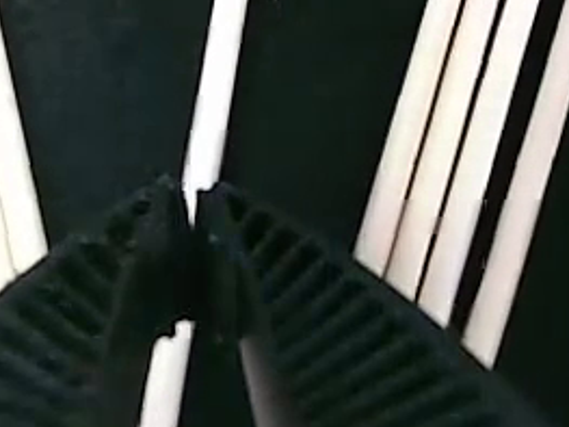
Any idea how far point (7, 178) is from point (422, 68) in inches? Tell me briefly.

About 3.0 in apart.

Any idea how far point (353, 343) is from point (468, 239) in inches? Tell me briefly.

About 3.1 in apart.

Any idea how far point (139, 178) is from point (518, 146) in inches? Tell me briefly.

About 2.7 in apart.

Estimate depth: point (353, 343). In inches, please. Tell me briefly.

About 3.9 in.

